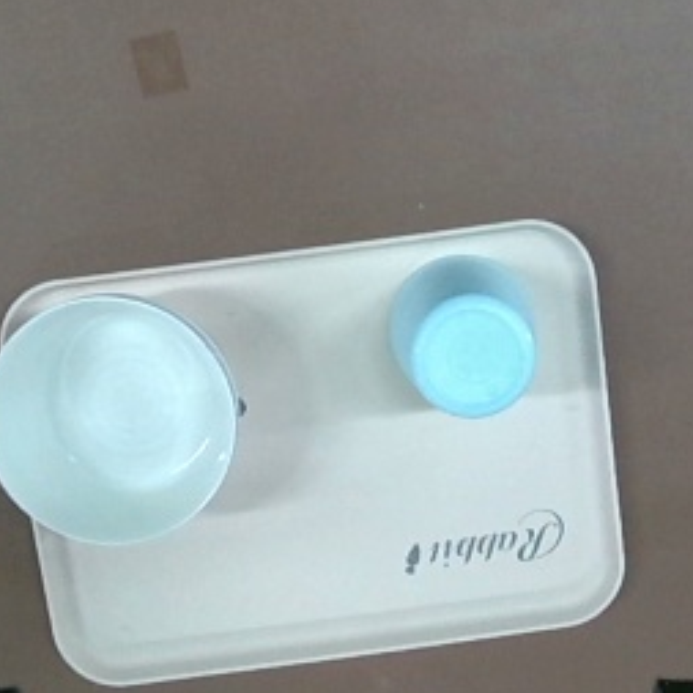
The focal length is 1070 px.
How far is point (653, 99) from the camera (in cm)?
54.4
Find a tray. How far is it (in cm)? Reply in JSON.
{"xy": [346, 579], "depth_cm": 57.4}
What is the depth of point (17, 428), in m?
0.509
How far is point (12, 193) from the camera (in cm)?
54.1
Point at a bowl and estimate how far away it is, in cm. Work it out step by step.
Position in the image: (108, 425)
Endpoints: (109, 297), (109, 543)
Size in the image = 543 - 297 = 246 px
Real size ≈ 11.7 cm
Depth = focal length * real size / size in the image = 1070 * 11.7 / 246 = 50.9 cm
